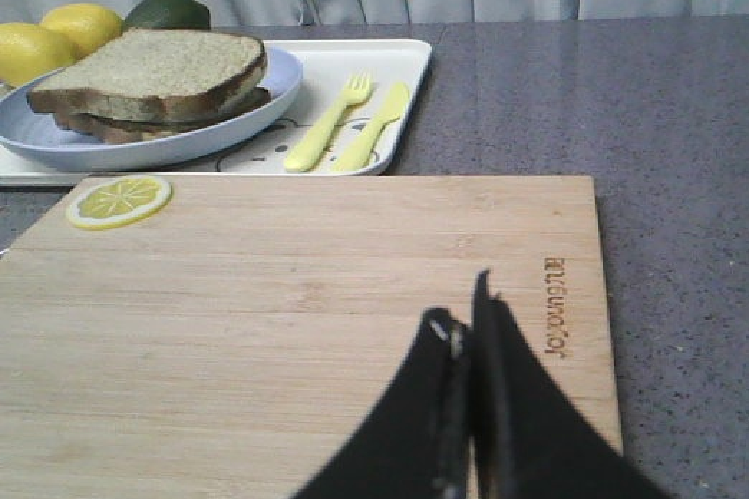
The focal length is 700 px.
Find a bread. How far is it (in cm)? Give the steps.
Pixel: (151, 75)
Edges: (50, 76), (263, 76)
Size in the image = 263 − 50 = 213 px
True size ≈ 15.1 cm
Distance from the camera = focal length × true size ÷ size in the image = 700 × 15.1 ÷ 213 = 49.6 cm
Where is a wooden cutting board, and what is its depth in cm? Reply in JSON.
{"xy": [195, 353], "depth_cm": 31.9}
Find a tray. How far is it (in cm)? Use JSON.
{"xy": [330, 59], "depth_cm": 68.2}
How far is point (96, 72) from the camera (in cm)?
51.4
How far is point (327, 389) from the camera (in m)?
0.294
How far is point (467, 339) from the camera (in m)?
0.099
